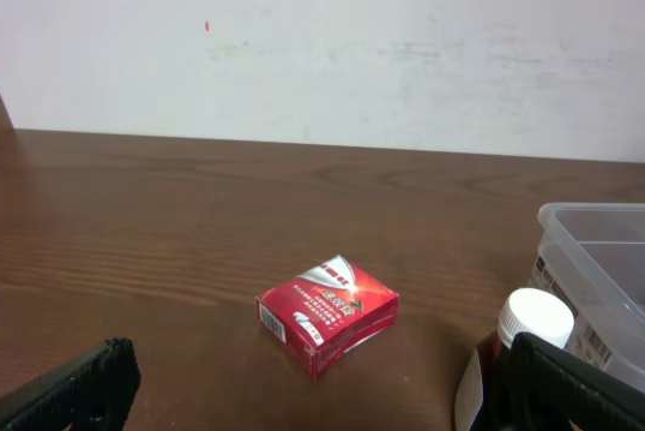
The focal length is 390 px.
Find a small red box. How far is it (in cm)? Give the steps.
Pixel: (327, 310)
Edge pixels: (281, 340), (372, 277)
Span in pixels = √((372 − 281)² + (340 − 277)²) = 111 px
Actual span ≈ 8.5 cm
Distance = focal length × actual span / span in pixels = 390 × 8.5 / 111 = 29.9 cm
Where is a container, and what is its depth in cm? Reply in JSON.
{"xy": [615, 250], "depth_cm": 30.1}
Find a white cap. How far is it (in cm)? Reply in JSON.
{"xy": [535, 312], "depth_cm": 18.3}
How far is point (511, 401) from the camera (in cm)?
8.0
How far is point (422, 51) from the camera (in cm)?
54.7
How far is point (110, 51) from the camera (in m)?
0.593
